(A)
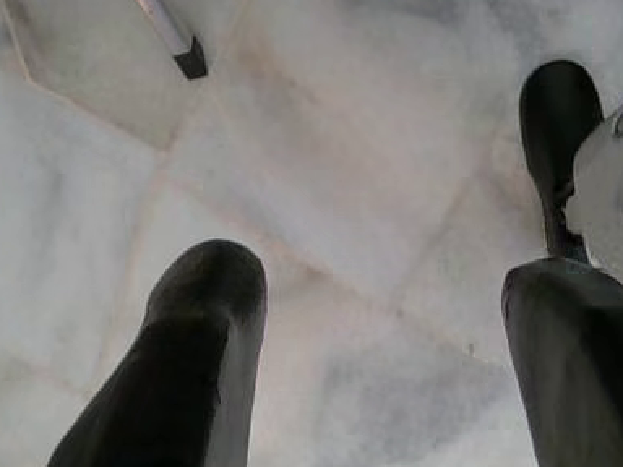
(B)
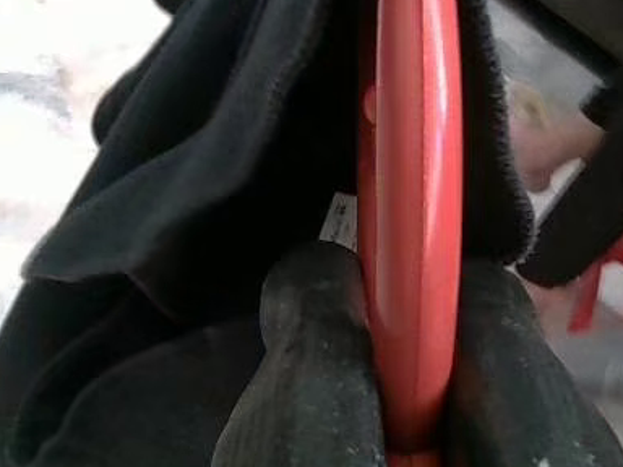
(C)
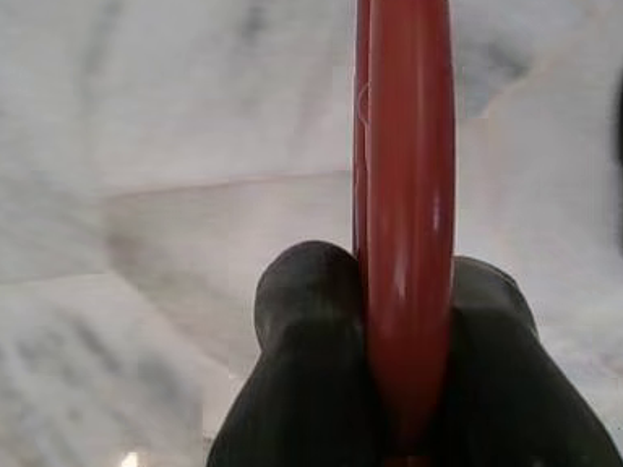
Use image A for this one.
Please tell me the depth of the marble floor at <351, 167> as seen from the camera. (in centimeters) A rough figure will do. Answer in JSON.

{"estimate_cm": 64}

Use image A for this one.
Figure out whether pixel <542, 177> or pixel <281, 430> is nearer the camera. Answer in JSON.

{"estimate": "pixel <542, 177>"}

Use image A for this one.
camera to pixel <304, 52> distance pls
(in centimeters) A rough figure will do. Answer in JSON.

{"estimate_cm": 63}

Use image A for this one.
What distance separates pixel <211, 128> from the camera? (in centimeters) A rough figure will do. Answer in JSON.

{"estimate_cm": 66}

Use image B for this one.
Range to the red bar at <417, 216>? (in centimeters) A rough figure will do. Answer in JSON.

{"estimate_cm": 6}

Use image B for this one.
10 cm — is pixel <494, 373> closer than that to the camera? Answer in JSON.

{"estimate": true}

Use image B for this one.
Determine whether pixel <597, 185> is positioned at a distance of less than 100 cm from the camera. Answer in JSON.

{"estimate": true}

